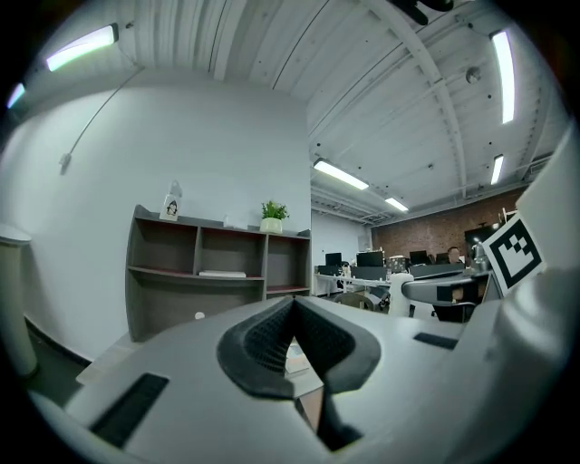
Prompt: Seen from the camera, which is farther off, pixel (372, 201) or pixel (389, 134)?
[A] pixel (389, 134)
[B] pixel (372, 201)
Response: [B]

Prompt: distance from camera to pixel (265, 107)?
[A] 1.52 metres
[B] 0.93 metres
Response: [B]

Prompt: From the viewpoint of this shot, is pixel (346, 194) under 1.9 metres away?
[A] No
[B] Yes
Response: [A]

Prompt: Now find how far pixel (372, 201) is from pixel (346, 194).
[A] 1.85 metres
[B] 0.91 metres
[C] 7.64 metres
[D] 3.76 metres
Response: [B]

